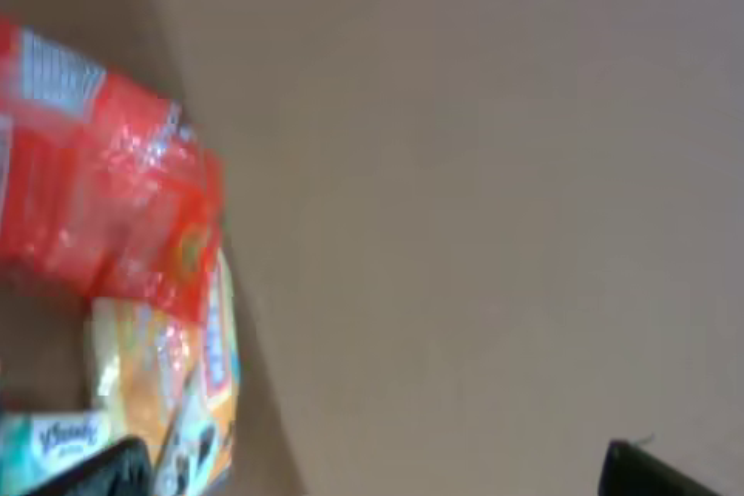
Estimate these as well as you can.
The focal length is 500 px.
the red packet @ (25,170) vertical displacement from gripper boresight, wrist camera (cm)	up by 3.0
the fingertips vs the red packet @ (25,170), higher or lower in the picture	lower
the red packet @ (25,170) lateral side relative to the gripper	left
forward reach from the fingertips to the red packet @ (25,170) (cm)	11.2
